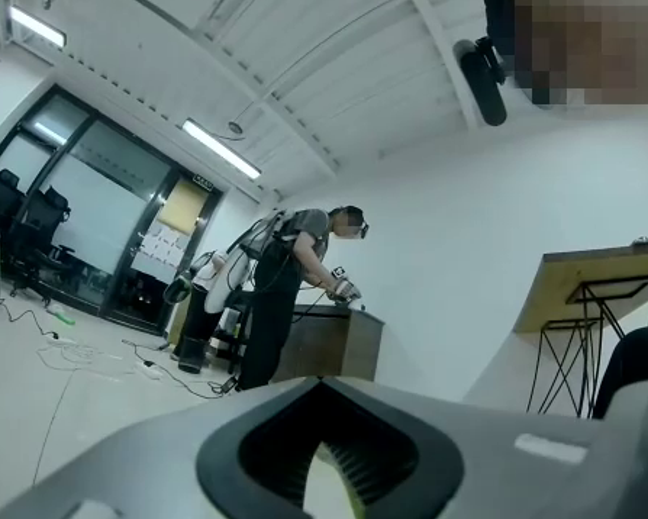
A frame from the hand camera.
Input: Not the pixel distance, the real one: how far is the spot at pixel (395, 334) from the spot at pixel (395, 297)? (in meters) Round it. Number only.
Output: 0.3
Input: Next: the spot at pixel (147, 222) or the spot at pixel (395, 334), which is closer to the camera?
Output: spot at pixel (395, 334)
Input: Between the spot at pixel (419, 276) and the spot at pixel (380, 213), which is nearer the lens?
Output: spot at pixel (419, 276)
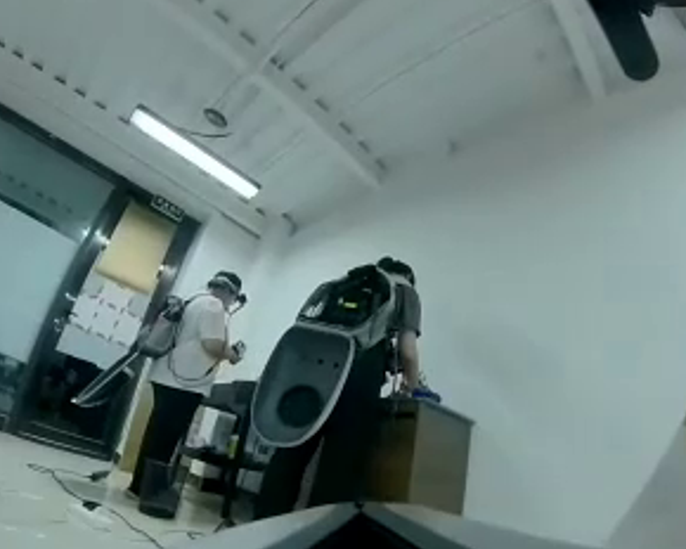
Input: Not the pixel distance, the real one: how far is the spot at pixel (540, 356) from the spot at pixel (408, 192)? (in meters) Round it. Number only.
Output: 1.7
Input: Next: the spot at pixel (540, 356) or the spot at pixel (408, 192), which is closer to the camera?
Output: spot at pixel (540, 356)
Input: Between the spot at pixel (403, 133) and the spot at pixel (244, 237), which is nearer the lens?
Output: spot at pixel (403, 133)
